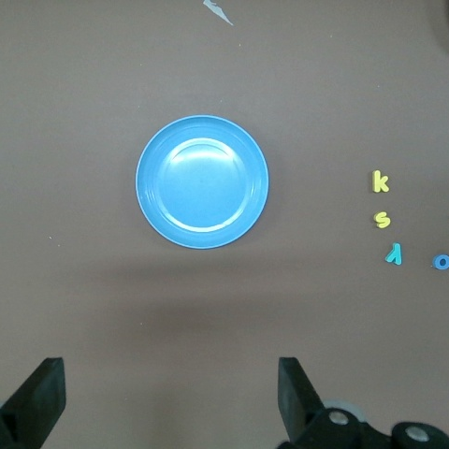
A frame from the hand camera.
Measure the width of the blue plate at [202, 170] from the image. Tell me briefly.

In reality, the blue plate at [202, 170] is 0.196 meters wide.

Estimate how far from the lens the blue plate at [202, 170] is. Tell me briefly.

In camera coordinates, the blue plate at [202, 170] has a depth of 0.553 meters.

